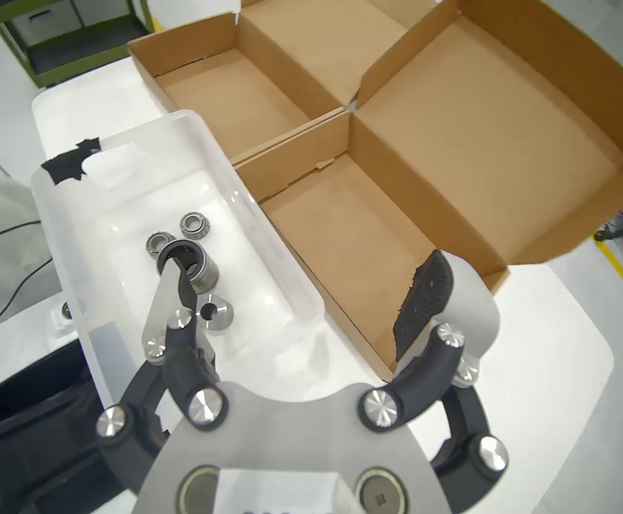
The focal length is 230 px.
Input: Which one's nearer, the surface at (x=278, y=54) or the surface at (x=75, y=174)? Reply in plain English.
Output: The surface at (x=75, y=174) is nearer the lens.
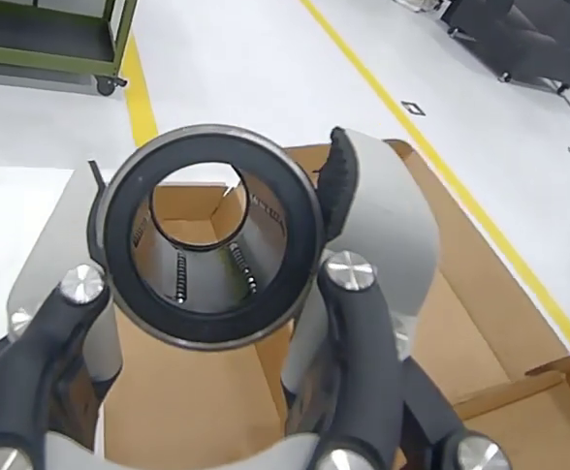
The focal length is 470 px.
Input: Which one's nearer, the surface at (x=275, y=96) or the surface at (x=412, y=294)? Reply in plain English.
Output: The surface at (x=412, y=294) is nearer the lens.
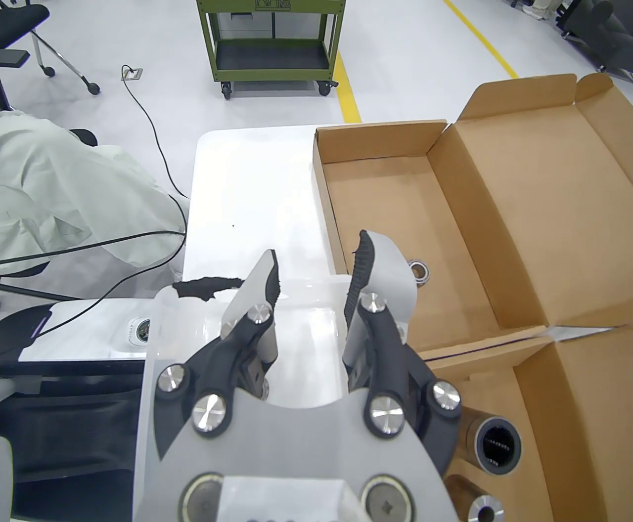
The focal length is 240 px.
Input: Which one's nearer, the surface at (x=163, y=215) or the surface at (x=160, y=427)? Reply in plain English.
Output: The surface at (x=160, y=427) is nearer the lens.
